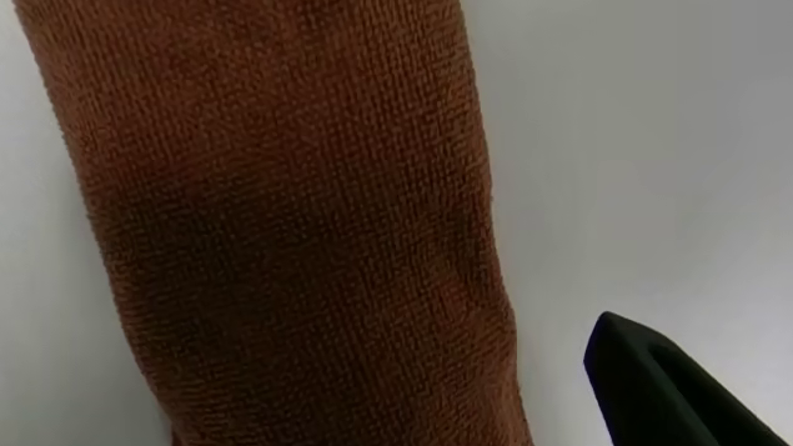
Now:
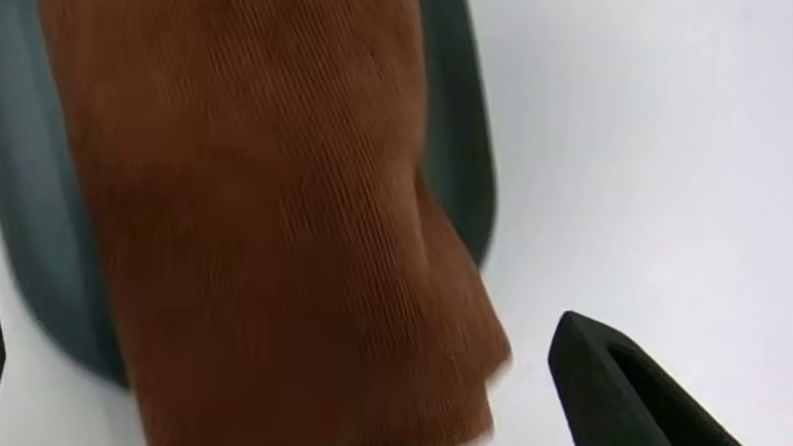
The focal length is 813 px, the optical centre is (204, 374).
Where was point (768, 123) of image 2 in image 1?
out of view
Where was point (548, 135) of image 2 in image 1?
out of view
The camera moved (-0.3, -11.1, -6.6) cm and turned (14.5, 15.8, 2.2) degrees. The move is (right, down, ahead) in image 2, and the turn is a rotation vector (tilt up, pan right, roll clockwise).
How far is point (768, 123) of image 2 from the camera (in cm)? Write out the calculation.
In image 1: out of view, so can't triangulate
Depth ≈ 28.2 cm
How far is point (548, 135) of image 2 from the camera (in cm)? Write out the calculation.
In image 1: out of view, so can't triangulate
Depth ≈ 26.2 cm
